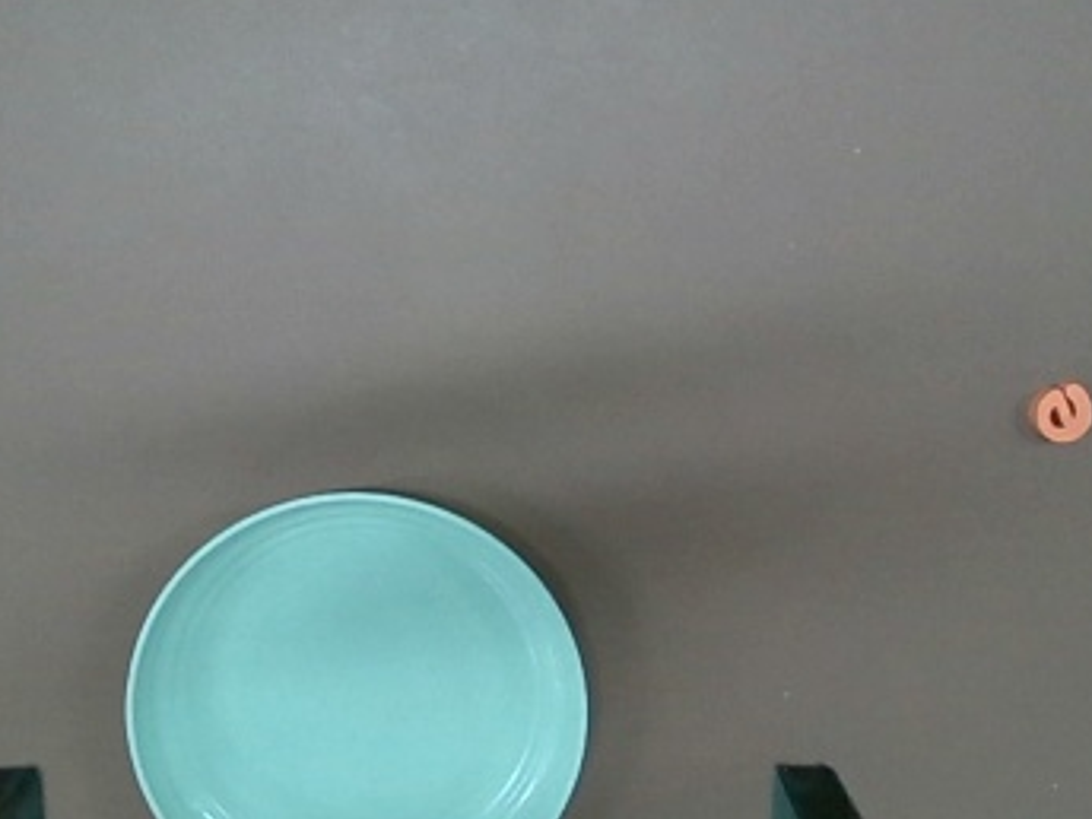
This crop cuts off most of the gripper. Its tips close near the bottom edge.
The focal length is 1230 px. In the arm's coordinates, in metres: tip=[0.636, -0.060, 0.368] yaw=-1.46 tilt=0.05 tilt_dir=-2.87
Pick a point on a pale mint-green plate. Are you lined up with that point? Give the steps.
Pale mint-green plate: pixel (357, 680)
Going straight down, the gripper lands at: (458, 350)
Error right in the image ≈ -0.048 m
Error up in the image ≈ -0.147 m
Image right, in the arm's axes = (cos(yaw), sin(yaw)) = (cos(-1.46), sin(-1.46)) = (0.111, -0.994)
Image up, in the arm's axes = (-sin(yaw), cos(yaw)) = (0.994, 0.111)
Move = error right * image right + error up * image up = -0.048 * (0.111, -0.994) + (-0.147) * (0.994, 0.111) = (-0.151, 0.031) m
Goal = tip + move = (0.636, -0.060) + (-0.151, 0.031) = (0.485, -0.029) m
Distance to move = sqrt((-0.151)^2 + 0.031^2) = 0.154 m
Lined up (within 0.02 m)? 0.154 >= 0.02, so no
